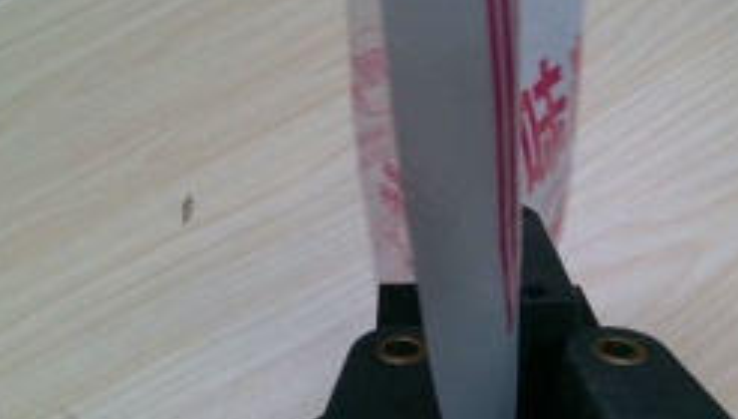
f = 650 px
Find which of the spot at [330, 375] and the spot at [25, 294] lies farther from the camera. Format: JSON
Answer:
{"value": "spot at [25, 294]"}
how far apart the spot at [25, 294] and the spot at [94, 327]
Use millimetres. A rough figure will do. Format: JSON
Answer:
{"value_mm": 42}
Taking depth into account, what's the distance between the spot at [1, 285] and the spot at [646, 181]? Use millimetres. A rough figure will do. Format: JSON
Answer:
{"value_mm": 302}
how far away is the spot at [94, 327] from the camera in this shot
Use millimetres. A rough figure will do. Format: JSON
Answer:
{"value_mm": 293}
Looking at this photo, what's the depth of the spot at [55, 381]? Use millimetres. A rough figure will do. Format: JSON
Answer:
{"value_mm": 284}
